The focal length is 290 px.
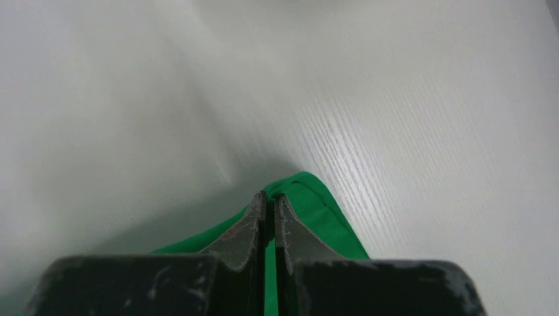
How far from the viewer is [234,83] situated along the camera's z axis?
223 mm

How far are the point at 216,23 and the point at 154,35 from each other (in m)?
0.048

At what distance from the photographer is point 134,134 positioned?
0.223 meters

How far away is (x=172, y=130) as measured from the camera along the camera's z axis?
0.224 m

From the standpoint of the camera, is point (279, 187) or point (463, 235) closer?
point (279, 187)

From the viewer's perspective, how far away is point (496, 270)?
0.251 m

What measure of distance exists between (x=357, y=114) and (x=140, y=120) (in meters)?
0.172

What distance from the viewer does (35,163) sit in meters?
0.221

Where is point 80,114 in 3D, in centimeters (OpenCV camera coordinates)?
(-15.5, -3.6, 21.9)

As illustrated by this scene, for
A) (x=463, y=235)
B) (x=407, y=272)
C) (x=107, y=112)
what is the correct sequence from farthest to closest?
(x=463, y=235), (x=107, y=112), (x=407, y=272)

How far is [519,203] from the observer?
0.806ft

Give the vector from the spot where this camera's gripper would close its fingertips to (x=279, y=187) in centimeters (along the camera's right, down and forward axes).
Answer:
(0.4, 0.1, 7.2)

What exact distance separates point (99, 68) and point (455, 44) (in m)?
0.282

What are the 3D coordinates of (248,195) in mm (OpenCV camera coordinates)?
(-25, 29, 232)

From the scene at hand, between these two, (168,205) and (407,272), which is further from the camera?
(168,205)

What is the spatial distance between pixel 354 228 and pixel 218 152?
13.0cm

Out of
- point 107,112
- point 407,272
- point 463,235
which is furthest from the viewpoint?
point 463,235

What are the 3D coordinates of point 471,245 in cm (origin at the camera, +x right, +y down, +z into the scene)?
(16.8, 7.5, 24.7)

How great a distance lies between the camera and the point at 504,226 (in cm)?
24.7

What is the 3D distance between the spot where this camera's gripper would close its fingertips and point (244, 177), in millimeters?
85

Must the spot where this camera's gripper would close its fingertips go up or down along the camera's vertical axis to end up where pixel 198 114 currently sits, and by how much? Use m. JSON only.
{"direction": "up", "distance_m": 0.056}

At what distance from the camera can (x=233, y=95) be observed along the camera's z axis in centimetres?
22.4

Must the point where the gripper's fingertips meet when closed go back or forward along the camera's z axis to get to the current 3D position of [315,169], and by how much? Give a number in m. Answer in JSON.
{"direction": "forward", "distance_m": 0.084}

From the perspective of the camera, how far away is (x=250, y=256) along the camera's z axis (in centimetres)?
7.3

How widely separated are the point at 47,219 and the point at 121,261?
0.843 ft

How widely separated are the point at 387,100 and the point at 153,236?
0.724ft
